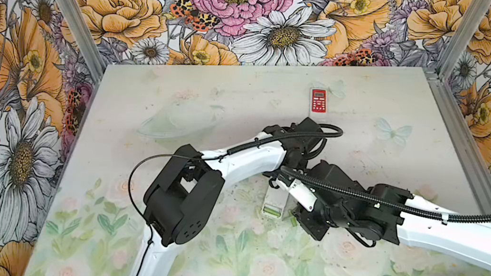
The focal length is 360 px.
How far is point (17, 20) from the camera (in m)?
0.853
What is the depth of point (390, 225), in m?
0.536
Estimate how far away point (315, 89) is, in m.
1.185
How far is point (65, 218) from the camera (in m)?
0.911
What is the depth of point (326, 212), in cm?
66.4
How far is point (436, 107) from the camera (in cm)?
115.1
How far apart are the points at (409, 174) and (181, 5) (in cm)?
81.7
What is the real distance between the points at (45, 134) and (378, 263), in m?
0.907
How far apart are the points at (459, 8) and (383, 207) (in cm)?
82.5
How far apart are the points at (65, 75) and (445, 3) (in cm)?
115.2
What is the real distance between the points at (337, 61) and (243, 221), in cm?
64.6
